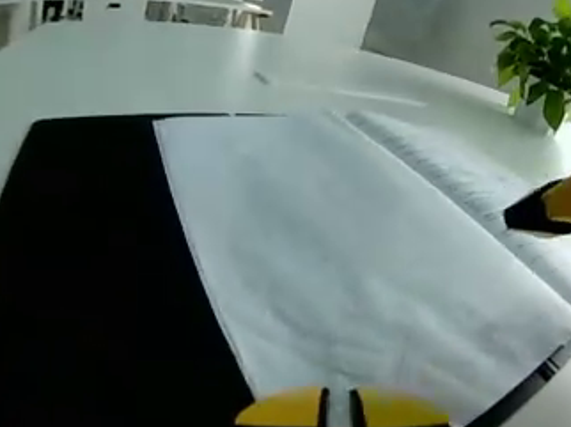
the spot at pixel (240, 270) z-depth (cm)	17.1
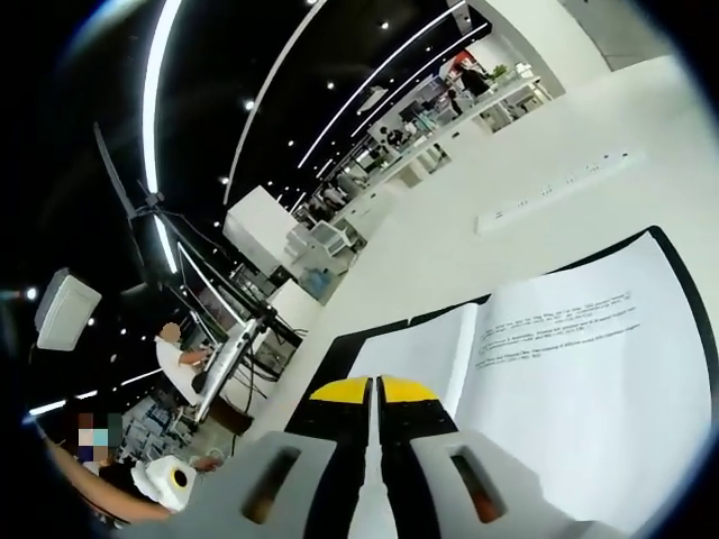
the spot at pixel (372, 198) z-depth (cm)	252.9
